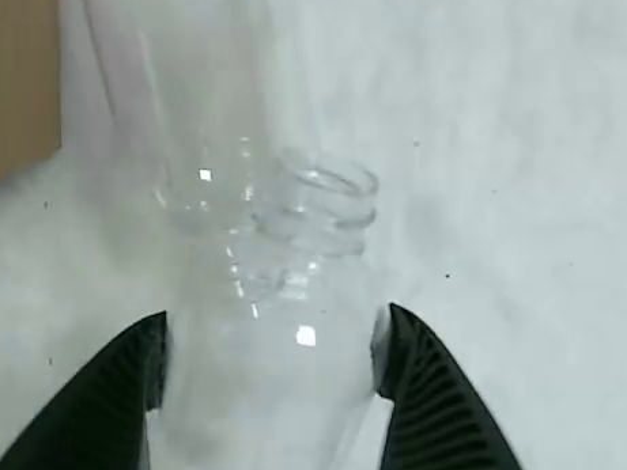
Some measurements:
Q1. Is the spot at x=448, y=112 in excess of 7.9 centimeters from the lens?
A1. yep

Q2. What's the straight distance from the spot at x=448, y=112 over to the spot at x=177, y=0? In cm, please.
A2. around 7.4 centimeters

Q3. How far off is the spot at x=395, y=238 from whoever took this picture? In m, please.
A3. around 0.169 meters

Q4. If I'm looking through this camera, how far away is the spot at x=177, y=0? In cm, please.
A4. around 15.3 centimeters

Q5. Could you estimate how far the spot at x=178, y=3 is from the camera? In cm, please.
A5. around 15.3 centimeters

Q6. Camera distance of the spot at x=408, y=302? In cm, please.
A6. around 17.3 centimeters

